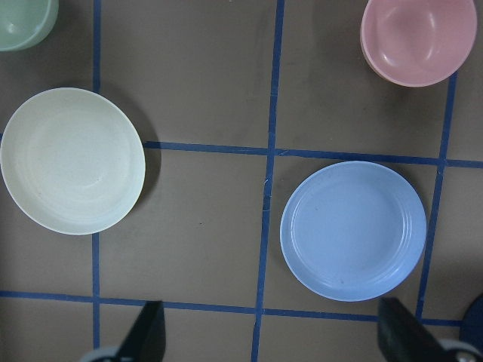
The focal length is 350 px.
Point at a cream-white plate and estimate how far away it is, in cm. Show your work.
Location: (73, 161)
Opposite edges: (72, 87), (72, 234)
Size in the image = 234 - 87 = 147 px
True size ≈ 20.0 cm
Depth = focal length * true size / size in the image = 350 * 20.0 / 147 = 47.6 cm
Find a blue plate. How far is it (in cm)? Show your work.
Location: (354, 230)
Opposite edges: (301, 283), (404, 179)
Size in the image = sqrt((404 - 301)^2 + (283 - 179)^2) = 146 px
True size ≈ 20.1 cm
Depth = focal length * true size / size in the image = 350 * 20.1 / 146 = 48.2 cm
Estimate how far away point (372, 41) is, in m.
0.447
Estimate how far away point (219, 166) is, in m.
0.494
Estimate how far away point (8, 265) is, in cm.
52.1
